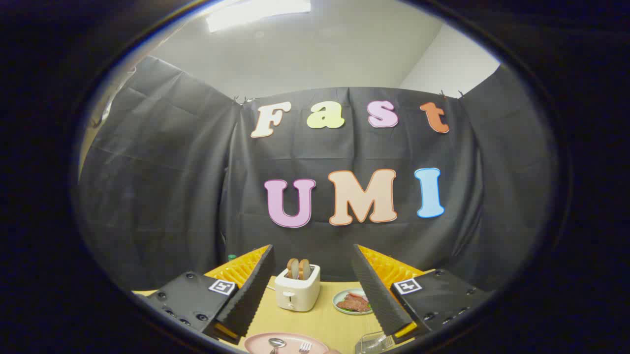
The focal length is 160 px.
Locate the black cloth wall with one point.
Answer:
(172, 196)

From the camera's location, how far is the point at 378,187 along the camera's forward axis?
0.821 meters

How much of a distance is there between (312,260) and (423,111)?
1.299 metres

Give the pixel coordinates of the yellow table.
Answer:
(320, 319)

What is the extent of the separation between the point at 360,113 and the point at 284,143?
0.537 m

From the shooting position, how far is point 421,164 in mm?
788

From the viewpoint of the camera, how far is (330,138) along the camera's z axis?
925 millimetres

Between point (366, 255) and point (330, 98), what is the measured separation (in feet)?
3.760

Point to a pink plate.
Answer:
(288, 338)

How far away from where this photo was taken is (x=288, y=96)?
3.496 ft

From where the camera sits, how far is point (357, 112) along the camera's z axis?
0.931m

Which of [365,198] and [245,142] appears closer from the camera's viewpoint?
[365,198]

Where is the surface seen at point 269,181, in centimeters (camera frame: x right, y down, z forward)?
(-29.3, -1.2, 94.2)

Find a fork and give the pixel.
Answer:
(305, 347)

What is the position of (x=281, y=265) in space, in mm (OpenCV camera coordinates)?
(-222, 564, 826)

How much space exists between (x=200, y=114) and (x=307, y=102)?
81.3cm

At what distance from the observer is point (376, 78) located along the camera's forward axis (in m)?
1.577

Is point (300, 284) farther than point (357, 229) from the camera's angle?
No

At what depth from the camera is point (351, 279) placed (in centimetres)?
74.2

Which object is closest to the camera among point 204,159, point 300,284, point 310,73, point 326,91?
point 300,284

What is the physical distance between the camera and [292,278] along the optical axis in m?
0.479

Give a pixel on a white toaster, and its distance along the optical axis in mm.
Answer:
(297, 286), 402 mm

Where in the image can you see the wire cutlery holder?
[373, 343]
